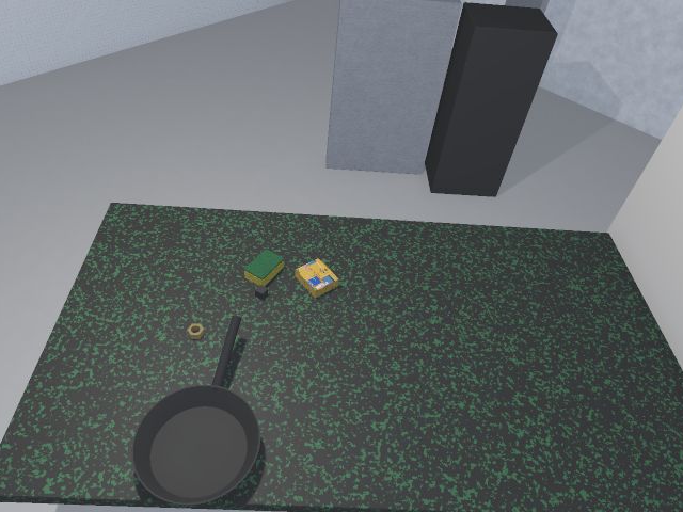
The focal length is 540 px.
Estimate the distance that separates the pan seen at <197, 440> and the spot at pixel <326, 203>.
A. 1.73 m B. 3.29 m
A
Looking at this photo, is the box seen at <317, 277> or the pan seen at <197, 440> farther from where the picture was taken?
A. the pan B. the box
B
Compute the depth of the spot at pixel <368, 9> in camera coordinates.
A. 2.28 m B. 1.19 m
A
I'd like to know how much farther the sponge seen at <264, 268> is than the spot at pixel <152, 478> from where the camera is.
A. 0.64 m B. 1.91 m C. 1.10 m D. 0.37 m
D
